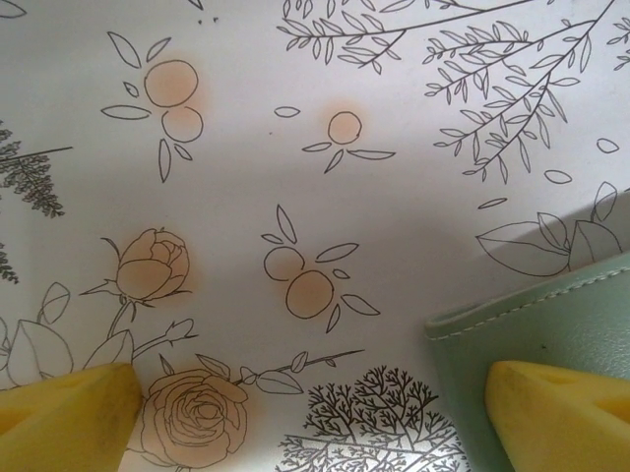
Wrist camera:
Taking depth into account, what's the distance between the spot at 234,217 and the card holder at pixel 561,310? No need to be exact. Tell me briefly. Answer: 0.08 m
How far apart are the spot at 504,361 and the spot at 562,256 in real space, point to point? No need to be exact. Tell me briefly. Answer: Best guess: 0.03 m.
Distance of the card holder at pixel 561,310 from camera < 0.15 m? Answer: yes
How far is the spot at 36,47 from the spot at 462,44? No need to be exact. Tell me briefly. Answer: Estimated: 0.10 m.
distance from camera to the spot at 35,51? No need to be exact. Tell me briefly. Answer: I'd estimate 0.09 m.
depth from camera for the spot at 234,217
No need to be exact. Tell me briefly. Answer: 0.09 m from the camera.
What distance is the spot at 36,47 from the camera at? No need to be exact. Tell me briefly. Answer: It's about 0.09 m away.
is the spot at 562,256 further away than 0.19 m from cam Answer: no
